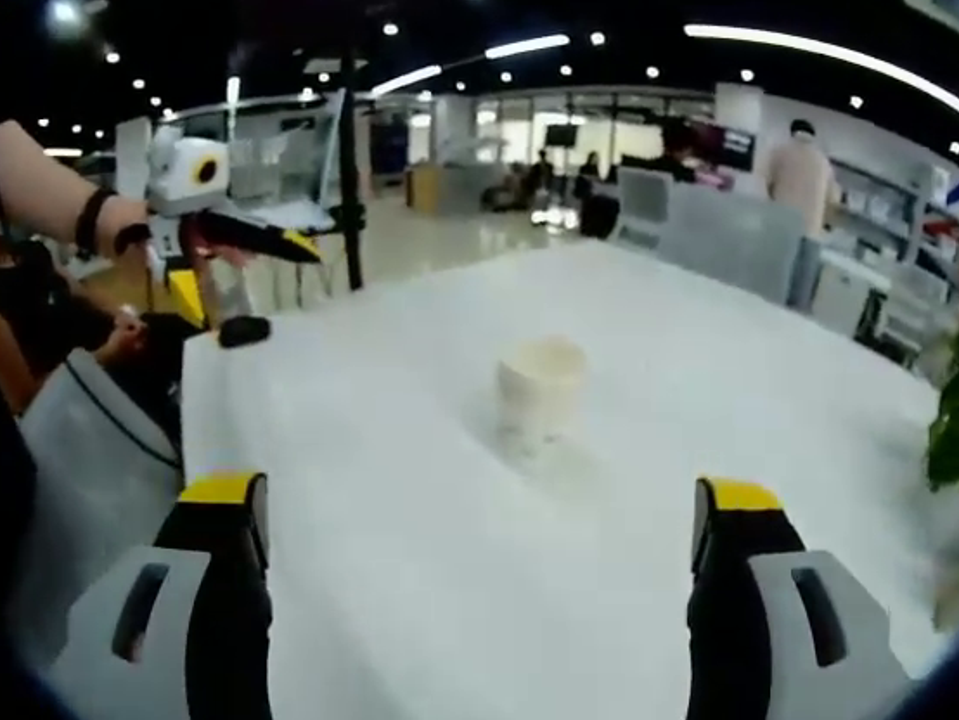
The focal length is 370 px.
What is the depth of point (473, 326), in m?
0.595
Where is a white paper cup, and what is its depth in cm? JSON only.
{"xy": [540, 378], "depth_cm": 28.9}
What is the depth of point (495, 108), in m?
5.334
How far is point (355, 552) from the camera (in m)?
0.236
